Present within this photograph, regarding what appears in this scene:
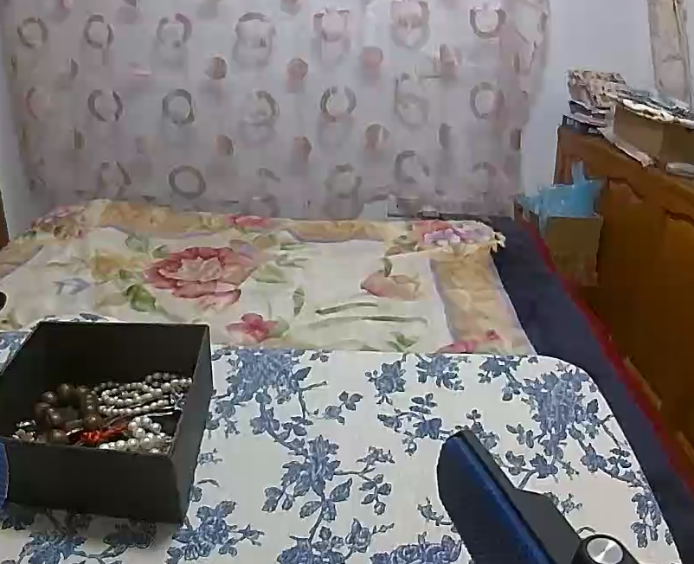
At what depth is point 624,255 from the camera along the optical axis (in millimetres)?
1642

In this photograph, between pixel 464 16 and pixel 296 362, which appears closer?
pixel 296 362

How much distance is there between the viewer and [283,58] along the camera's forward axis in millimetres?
1974

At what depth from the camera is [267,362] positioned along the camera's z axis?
407 mm

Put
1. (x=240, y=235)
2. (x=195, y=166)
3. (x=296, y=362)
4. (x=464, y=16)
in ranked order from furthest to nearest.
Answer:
(x=195, y=166), (x=464, y=16), (x=240, y=235), (x=296, y=362)

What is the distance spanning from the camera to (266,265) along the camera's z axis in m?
1.257

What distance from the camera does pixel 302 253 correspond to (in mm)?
1335

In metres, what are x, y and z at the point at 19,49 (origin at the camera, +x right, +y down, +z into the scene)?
(-1.354, -1.035, 1.824)

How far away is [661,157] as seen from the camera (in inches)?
57.36

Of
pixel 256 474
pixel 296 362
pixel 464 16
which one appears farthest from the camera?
pixel 464 16

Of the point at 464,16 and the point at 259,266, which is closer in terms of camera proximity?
the point at 259,266

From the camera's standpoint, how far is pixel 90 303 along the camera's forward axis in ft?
3.361

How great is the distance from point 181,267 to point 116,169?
3.733 ft

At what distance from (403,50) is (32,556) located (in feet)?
6.872

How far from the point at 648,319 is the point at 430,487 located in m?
1.491

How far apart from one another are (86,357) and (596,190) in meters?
1.881

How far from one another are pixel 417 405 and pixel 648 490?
7.13 inches

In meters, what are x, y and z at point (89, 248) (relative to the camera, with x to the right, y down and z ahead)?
(-0.644, -0.087, 1.233)

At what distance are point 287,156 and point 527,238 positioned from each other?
108.6 cm

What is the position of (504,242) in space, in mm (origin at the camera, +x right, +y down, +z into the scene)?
(431, -105, 1408)

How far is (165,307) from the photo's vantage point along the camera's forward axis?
1.034 m

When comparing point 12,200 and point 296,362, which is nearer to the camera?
point 296,362

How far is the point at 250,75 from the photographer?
1989mm
